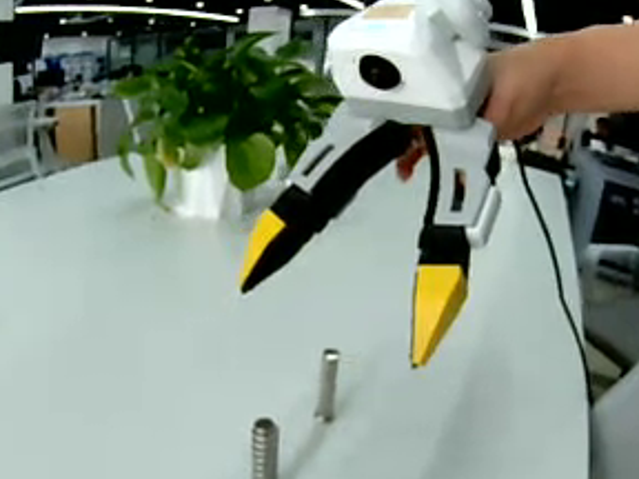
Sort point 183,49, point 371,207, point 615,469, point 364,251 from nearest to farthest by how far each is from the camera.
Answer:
point 615,469
point 364,251
point 183,49
point 371,207

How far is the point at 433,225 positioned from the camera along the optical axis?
22.9cm

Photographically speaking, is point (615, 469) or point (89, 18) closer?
point (615, 469)

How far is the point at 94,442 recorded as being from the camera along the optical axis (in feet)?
0.924

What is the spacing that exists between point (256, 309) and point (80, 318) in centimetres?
18.5

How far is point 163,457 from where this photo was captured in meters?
0.277

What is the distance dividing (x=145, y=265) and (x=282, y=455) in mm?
355

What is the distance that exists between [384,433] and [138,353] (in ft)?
0.736

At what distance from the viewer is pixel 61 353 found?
376 millimetres

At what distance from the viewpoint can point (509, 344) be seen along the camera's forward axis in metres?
0.449

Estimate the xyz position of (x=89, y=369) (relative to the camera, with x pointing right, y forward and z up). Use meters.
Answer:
(-0.198, 0.358, -0.104)

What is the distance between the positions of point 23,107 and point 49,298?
2.810m

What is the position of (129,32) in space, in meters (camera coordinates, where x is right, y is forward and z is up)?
(-2.565, 5.750, 3.009)

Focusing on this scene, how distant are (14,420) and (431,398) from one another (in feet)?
1.111

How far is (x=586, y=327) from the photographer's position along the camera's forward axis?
1176 millimetres

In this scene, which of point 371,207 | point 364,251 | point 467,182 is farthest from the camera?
point 371,207

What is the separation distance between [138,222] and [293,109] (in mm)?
297

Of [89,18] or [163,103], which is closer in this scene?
[163,103]

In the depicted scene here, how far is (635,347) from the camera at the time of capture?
3.557 feet

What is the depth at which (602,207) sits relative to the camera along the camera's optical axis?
7.718ft

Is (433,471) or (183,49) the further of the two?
(183,49)

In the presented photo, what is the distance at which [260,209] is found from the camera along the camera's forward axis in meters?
0.802

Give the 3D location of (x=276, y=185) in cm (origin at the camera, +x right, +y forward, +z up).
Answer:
(-8.8, 96.6, 11.4)
